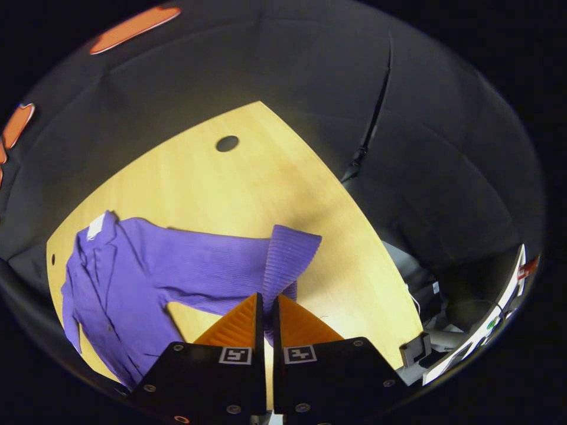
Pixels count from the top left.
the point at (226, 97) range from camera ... 36 cm.
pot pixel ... Not in the image.
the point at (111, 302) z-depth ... 21 cm.
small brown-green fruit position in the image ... Not visible.
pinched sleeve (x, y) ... (213, 271)
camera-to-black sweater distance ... Can't see any black sweater.
